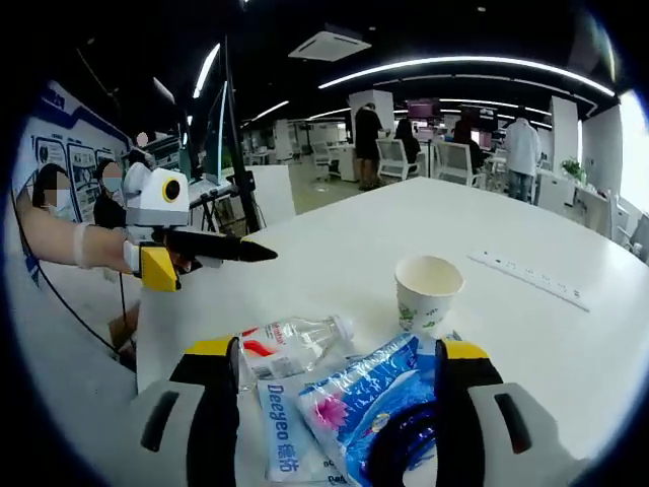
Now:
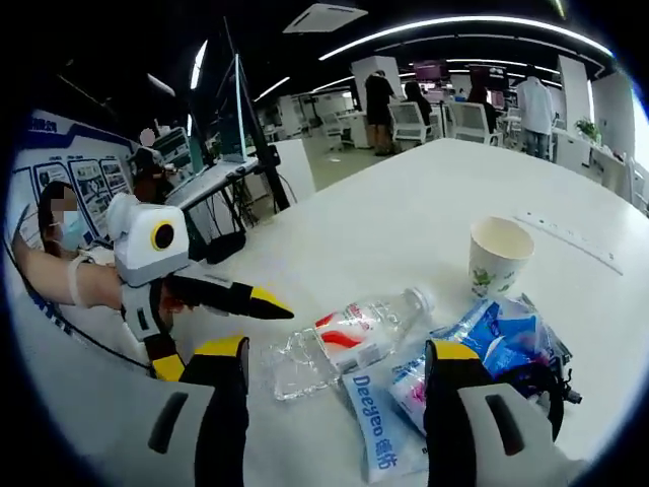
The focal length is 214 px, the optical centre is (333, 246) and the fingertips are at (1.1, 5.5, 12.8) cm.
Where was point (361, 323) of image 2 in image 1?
[276, 337]
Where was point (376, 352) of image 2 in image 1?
[289, 365]
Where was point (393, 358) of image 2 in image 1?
[309, 375]
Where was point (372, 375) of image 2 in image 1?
[286, 386]
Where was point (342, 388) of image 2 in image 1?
[256, 391]
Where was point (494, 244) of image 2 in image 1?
[417, 281]
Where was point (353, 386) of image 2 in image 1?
[266, 391]
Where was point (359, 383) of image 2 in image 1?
[273, 390]
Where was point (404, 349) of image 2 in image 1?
[321, 368]
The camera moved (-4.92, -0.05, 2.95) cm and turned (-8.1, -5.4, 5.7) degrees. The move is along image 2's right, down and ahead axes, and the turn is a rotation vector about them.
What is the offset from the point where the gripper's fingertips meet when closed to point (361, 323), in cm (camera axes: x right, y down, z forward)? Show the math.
Match in image 1: (276, 337)
Lens distortion: too large to triangulate
Estimated depth ≈ 16.4 cm
Right of the camera ≈ 2.2 cm
Down from the camera ≈ 6.2 cm
Offset = (right, down, depth) − fingertips = (2.2, 6.2, 16.4) − (1.1, 5.5, 12.8) = (1.1, 0.7, 3.6) cm
If I closed now, would that point be between the fingertips? no
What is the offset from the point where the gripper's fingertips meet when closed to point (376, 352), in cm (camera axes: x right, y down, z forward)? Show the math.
Match in image 1: (289, 365)
Lens distortion: too large to triangulate
Estimated depth ≈ 15.9 cm
Right of the camera ≈ 3.5 cm
Down from the camera ≈ 8.7 cm
Offset = (right, down, depth) − fingertips = (3.5, 8.7, 15.9) − (1.1, 5.5, 12.8) = (2.4, 3.2, 3.1) cm
If I closed now, would that point be between the fingertips? no
